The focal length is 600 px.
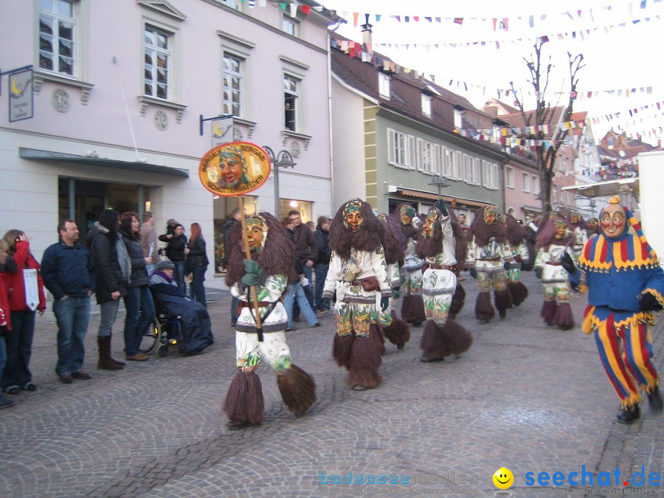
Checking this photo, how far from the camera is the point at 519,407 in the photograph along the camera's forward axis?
502cm

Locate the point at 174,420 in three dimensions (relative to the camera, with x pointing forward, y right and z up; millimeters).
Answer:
(5051, -1327, -1442)

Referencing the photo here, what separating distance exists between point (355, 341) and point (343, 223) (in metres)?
1.20

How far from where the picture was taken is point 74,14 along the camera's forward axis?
493 inches

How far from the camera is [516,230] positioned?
1127 cm

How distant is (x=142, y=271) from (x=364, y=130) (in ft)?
55.9

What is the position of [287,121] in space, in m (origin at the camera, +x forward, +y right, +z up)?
(18.94, -1.41, 4.03)

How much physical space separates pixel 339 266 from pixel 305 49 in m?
14.8

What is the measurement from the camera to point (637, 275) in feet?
14.7

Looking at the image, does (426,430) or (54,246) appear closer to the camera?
(426,430)

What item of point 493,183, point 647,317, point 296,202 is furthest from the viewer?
point 493,183

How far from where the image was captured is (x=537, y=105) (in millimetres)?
24062

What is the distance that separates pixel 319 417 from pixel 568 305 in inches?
216

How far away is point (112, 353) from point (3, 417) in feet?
9.07

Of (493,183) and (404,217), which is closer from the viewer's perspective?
(404,217)

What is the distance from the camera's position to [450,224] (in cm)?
746

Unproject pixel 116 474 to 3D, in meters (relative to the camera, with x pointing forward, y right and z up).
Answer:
(3.94, -1.41, -1.48)

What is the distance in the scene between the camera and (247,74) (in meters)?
17.0

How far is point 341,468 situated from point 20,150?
10162mm

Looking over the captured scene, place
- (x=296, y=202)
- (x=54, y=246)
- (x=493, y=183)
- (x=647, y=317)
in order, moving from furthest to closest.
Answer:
(x=493, y=183)
(x=296, y=202)
(x=54, y=246)
(x=647, y=317)

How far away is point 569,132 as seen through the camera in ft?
76.5

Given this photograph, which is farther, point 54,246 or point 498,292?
point 498,292

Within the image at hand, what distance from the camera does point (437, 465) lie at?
12.5 feet
